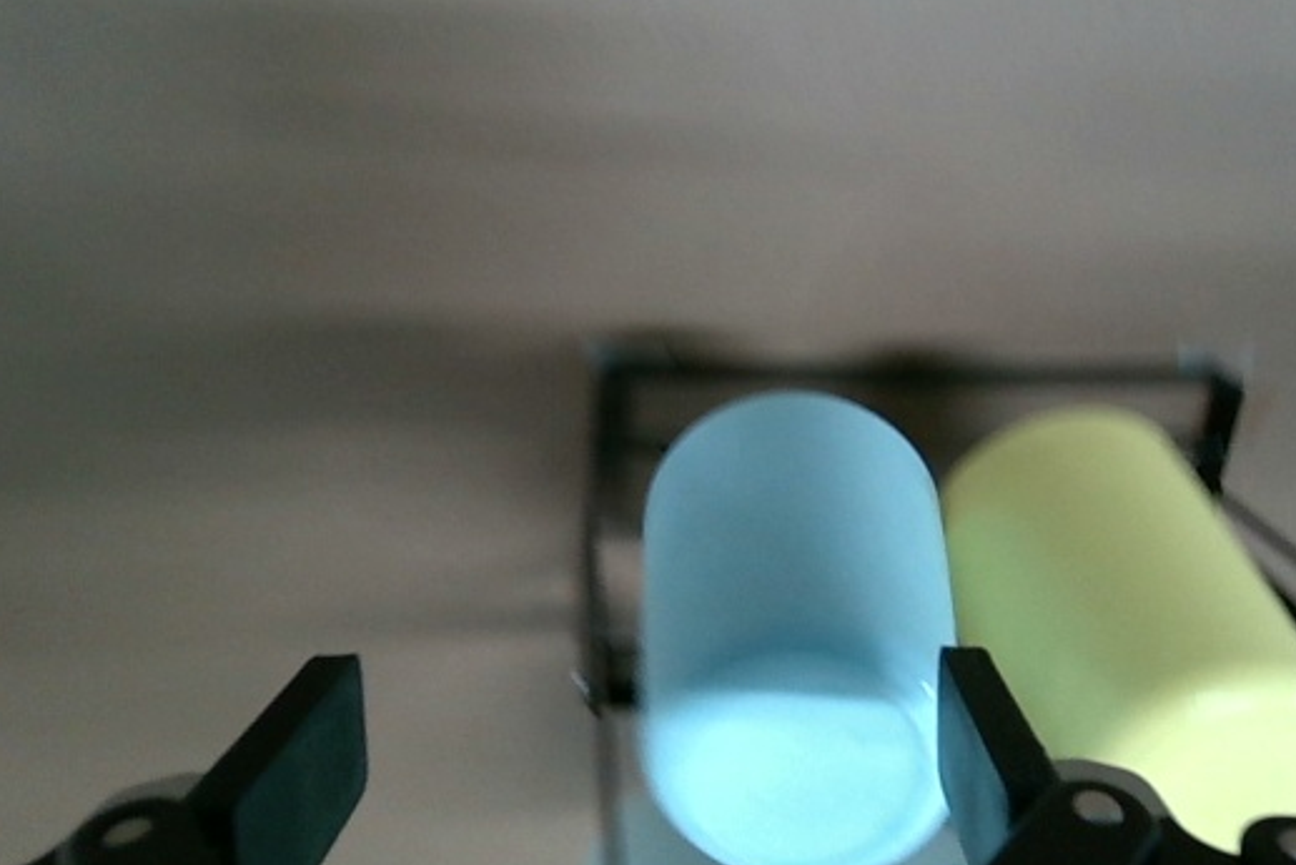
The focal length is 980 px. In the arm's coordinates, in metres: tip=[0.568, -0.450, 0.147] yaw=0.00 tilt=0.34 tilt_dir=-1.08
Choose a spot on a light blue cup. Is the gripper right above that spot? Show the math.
Light blue cup: at (795, 567)
Going straight down, the gripper lands at: (601, 318)
Offset right in the image: about 0.028 m
Offset up in the image: about 0.005 m, ignoring height (the point only appears below the landing spot because of the viewpoint)
Image right, in the arm's axes = (cos(yaw), sin(yaw)) = (cos(0.00), sin(0.00)) = (1.000, 0.000)
Image up, in the arm's axes = (-sin(yaw), cos(yaw)) = (0.000, 1.000)
Move = offset right * image right + offset up * image up = 0.028 * (1.000, 0.000) + 0.005 * (0.000, 1.000) = (0.028, 0.005) m
Goal = tip + move = (0.568, -0.450) + (0.028, 0.005) = (0.596, -0.445) m
Distance to move = sqrt(0.028^2 + 0.005^2) = 0.028 m
Lined up (within 0.02 m)? 0.028 >= 0.02, so no
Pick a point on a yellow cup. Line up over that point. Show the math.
Yellow cup: at (1141, 640)
Going straight down, the gripper lands at: (601, 318)
Offset right in the image: about 0.093 m
Offset up in the image: about -0.011 m
Image right, in the arm's axes = (cos(yaw), sin(yaw)) = (cos(0.00), sin(0.00)) = (1.000, 0.000)
Image up, in the arm's axes = (-sin(yaw), cos(yaw)) = (0.000, 1.000)
Move = offset right * image right + offset up * image up = 0.093 * (1.000, 0.000) + (-0.011) * (0.000, 1.000) = (0.093, -0.011) m
Goal = tip + move = (0.568, -0.450) + (0.093, -0.011) = (0.661, -0.461) m
Distance to move = sqrt(0.093^2 + (-0.011)^2) = 0.094 m
Lined up to begin with (within 0.02 m)? 0.094 >= 0.02, so no
